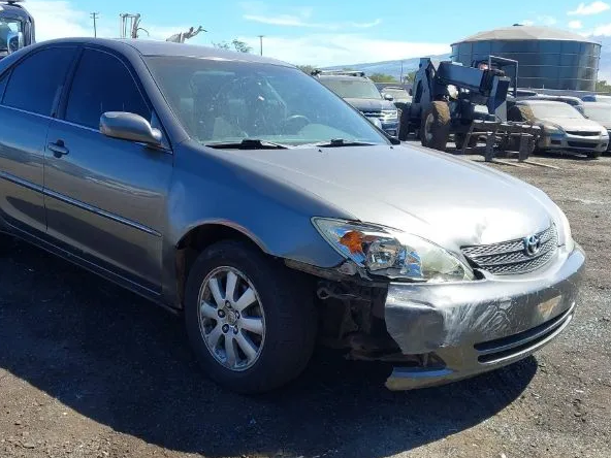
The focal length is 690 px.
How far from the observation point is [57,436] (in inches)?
117

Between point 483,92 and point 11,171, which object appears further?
point 483,92

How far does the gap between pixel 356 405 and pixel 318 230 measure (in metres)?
0.95

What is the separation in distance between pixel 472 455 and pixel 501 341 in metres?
0.53

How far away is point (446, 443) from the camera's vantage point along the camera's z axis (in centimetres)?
314

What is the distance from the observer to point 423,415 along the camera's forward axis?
338 centimetres

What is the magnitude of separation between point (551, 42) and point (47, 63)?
75.5 metres

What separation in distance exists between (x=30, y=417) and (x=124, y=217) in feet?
3.98

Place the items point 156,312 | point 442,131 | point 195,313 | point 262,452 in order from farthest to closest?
point 442,131, point 156,312, point 195,313, point 262,452

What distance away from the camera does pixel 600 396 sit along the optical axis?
3688 millimetres

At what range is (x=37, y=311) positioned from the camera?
14.5ft

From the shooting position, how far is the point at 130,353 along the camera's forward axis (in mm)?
3864

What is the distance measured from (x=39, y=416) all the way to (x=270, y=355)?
109 cm

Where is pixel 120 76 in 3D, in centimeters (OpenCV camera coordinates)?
(-113, -92, 417)

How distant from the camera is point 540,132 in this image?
17.5 metres

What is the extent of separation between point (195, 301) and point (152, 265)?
39 cm

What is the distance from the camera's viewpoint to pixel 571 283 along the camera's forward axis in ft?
11.8

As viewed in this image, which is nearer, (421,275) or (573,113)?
(421,275)

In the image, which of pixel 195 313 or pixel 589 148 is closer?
pixel 195 313

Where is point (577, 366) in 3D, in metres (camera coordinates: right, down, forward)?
(1.56, 0.79, 4.05)

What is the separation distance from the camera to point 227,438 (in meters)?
3.03

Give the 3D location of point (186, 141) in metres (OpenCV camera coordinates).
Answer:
(-0.64, -0.47, 3.69)

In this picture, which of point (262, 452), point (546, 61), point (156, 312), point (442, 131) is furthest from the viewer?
point (546, 61)
